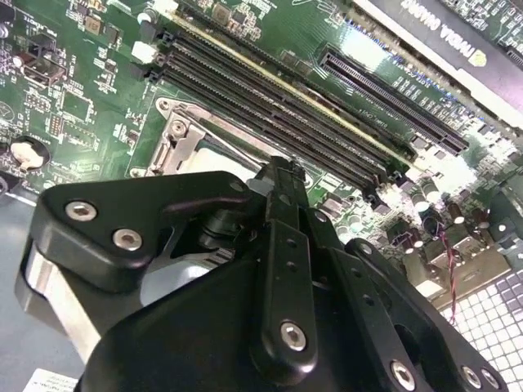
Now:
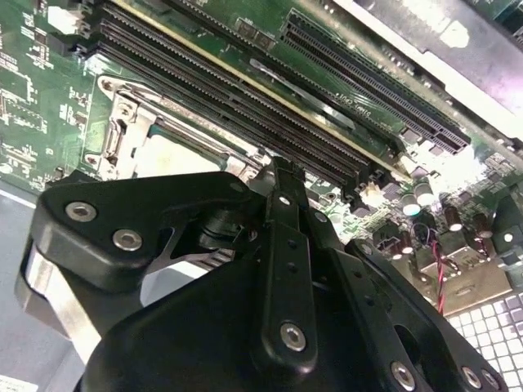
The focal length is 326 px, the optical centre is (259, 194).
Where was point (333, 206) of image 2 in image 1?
[352, 208]
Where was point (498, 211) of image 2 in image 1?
[492, 205]
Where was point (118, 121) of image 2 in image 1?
[168, 137]
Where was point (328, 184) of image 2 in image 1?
[350, 188]
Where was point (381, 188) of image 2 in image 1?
[398, 186]
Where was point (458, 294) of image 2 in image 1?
[465, 279]
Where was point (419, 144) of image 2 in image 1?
[426, 150]
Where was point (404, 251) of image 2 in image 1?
[415, 244]
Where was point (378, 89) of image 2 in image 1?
[397, 104]
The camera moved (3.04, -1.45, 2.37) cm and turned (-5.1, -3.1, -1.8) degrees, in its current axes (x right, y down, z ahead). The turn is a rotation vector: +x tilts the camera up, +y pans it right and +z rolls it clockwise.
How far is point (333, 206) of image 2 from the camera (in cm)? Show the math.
In image 1: (352, 208)
Lens distortion: small
Without the rotation = (352, 208) rotated by (5.1, 3.1, 1.8) degrees = (371, 182)
Parallax in x = 371 - 333 = 38 px
Pixels from centre = 371 - 259 = 112 px
Depth = (focal length · move right - pixels from centre · move ahead) / parallax = (326 · 3.04 - 112 · 2.37) / 38 = (991.04 - 265.44) / 38 = 725.6 / 38 = 19.1 cm
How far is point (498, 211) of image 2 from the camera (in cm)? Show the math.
In image 1: (492, 205)
Lens distortion: small
Without the rotation = (492, 205) rotated by (5.1, 3.1, 1.8) degrees = (520, 184)
Parallax in y = 184 - 211 = -27 px
Pixels from centre = 184 - 194 = -10 px
Depth = (focal length · move down - pixels from centre · move ahead) / parallax = (326 · (-1.45) - (-10) · 2.37) / (-27) = (-472.7 - (-23.7)) / (-27) = -449 / (-27) = 16.6 cm
